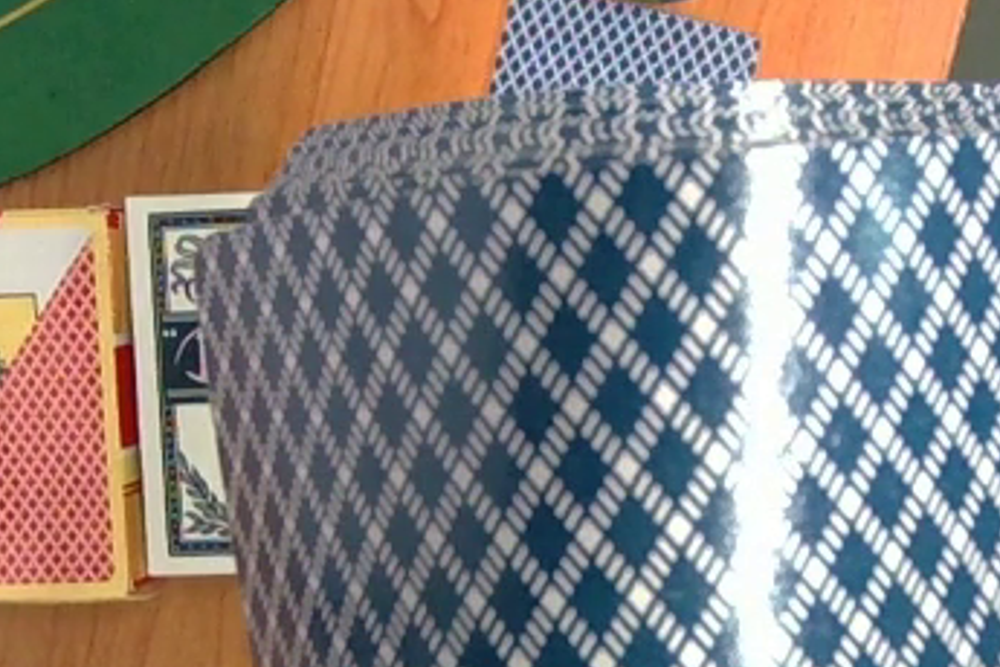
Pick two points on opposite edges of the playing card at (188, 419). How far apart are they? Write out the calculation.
Real span ≈ 8.7 cm
Opposite edges: (188, 195), (188, 572)
Span in the image = 572 − 195 = 377 px
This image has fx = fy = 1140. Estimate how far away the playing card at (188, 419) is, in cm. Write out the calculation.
Distance = focal length × real span ÷ span in the image = 1140 × 8.7 ÷ 377 = 26.3 cm
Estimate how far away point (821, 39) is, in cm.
27.2
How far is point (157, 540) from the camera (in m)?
0.263
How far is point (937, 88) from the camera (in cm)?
6.5
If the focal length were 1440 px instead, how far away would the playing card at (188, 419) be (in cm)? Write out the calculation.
Distance = focal length × real span ÷ span in the image = 1440 × 8.7 ÷ 377 = 33.2 cm
